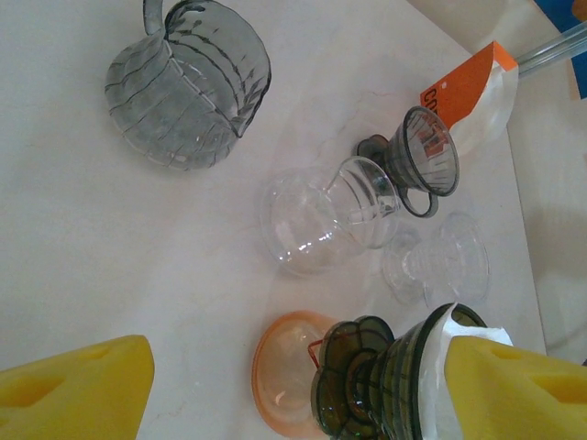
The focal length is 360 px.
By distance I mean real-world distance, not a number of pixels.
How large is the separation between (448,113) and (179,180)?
40.1 cm

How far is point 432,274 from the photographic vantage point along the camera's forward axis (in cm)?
49.3

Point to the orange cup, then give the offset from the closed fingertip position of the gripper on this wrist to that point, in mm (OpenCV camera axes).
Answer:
(280, 367), offset (-14, 96, 225)

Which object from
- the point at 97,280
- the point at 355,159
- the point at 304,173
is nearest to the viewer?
the point at 97,280

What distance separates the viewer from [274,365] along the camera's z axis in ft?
1.036

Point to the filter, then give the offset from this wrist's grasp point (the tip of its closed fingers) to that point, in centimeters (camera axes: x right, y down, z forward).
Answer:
[442,323], offset (7.4, 1.8, 8.9)

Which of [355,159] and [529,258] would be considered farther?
[529,258]

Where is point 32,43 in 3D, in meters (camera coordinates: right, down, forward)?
(-0.186, -0.126, 0.255)

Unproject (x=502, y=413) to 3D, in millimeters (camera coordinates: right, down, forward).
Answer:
(41, 38, 70)

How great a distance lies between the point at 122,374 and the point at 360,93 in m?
0.468

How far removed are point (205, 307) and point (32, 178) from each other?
15.2 centimetres

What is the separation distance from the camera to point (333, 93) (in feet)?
1.467

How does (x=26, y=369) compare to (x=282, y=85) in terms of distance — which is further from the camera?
(x=282, y=85)

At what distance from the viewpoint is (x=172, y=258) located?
0.931 feet

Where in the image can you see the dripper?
[376,380]

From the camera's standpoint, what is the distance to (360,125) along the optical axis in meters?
0.467

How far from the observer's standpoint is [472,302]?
1.765ft

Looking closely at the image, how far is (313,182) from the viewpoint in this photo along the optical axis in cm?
39.4

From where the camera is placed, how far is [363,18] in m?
0.525

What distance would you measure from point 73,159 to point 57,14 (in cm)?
11.4
